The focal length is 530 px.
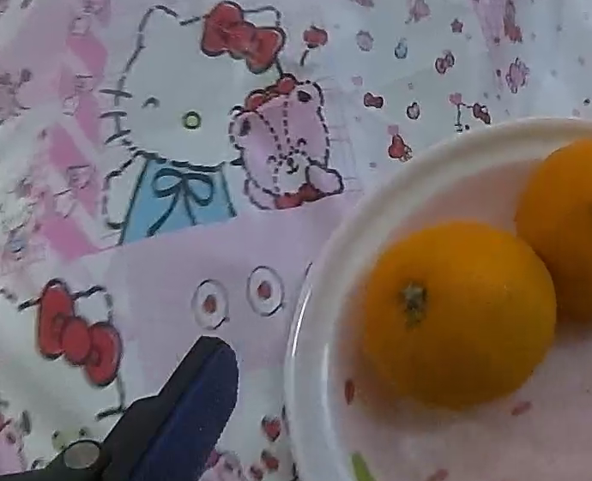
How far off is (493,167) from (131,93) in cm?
17.4

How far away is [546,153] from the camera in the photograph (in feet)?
0.605

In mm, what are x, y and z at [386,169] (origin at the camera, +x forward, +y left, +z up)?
(211, -36, 29)

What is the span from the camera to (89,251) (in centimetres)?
21.5

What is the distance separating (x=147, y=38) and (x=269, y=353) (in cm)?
17.6

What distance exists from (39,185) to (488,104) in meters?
0.207

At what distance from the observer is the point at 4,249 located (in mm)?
221

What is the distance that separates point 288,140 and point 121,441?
160mm

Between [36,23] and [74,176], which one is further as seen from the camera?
[36,23]

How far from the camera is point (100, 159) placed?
23.3cm

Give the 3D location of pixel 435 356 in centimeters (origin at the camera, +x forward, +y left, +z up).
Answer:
(14.5, -3.9, -3.4)

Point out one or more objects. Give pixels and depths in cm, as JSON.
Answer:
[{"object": "pink cartoon-print cloth", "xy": [250, 81], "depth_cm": 23.6}]

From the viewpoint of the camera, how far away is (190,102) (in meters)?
0.240

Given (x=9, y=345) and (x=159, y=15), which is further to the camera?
(x=159, y=15)

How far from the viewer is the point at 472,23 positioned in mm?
210

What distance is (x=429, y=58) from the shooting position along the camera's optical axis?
0.707ft

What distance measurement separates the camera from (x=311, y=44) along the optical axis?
233mm

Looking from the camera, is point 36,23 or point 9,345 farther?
point 36,23
